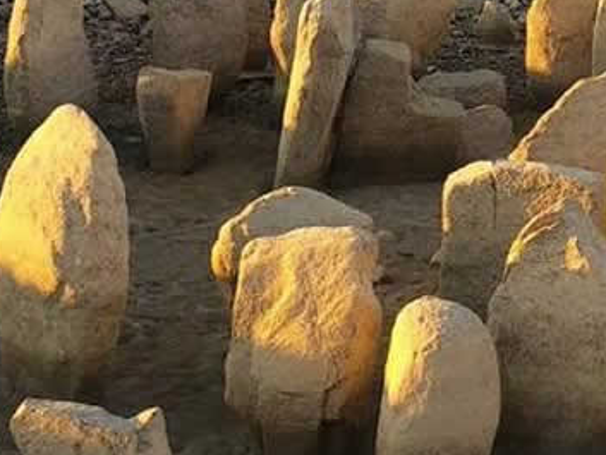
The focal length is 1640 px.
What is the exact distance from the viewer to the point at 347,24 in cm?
862

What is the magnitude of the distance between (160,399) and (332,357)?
1115 mm

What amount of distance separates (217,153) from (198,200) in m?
0.75

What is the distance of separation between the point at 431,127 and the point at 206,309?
2183mm

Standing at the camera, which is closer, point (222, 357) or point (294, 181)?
point (222, 357)

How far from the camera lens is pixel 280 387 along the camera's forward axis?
574 cm

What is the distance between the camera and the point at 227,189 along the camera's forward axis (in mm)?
9229

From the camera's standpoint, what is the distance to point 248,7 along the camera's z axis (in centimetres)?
1052

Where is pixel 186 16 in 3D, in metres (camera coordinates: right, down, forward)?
(-0.73, -1.32, 10.29)

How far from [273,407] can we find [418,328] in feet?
2.51

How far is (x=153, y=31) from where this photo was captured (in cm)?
1040

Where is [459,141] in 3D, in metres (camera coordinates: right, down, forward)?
(0.89, -0.49, 9.26)

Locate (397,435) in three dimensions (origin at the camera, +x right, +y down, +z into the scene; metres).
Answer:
(0.30, 0.67, 5.26)

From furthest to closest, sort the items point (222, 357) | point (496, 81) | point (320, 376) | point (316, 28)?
1. point (496, 81)
2. point (316, 28)
3. point (222, 357)
4. point (320, 376)

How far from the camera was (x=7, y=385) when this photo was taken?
652 cm

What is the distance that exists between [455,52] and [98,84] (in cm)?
256

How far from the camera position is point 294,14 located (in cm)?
949

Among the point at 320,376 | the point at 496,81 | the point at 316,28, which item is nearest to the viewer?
the point at 320,376

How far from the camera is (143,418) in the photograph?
200 inches

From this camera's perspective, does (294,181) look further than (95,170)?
Yes

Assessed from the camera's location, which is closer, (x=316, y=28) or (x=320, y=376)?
(x=320, y=376)

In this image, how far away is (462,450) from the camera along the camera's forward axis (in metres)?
5.33

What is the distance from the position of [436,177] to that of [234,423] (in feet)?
10.8
